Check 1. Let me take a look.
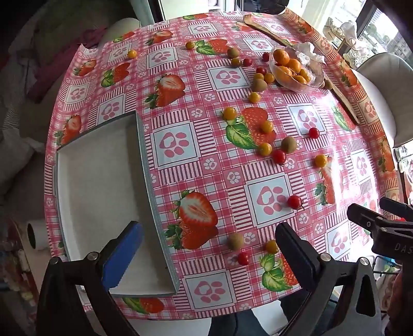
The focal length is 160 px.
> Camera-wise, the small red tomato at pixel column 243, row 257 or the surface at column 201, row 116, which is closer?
the small red tomato at pixel column 243, row 257
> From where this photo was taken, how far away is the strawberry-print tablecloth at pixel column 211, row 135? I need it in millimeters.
253 mm
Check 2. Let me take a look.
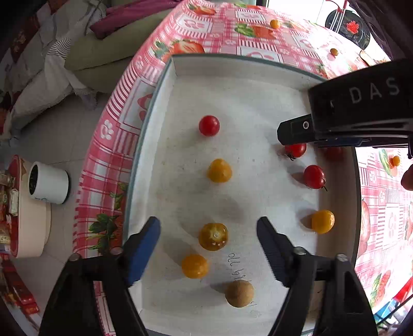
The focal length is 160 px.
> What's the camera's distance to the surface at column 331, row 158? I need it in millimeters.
138 mm
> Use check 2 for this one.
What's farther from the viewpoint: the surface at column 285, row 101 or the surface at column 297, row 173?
the surface at column 285, row 101
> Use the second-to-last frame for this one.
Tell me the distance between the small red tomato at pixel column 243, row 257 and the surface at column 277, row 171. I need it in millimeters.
143 mm
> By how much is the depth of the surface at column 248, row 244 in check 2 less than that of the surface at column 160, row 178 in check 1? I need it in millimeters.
115 mm
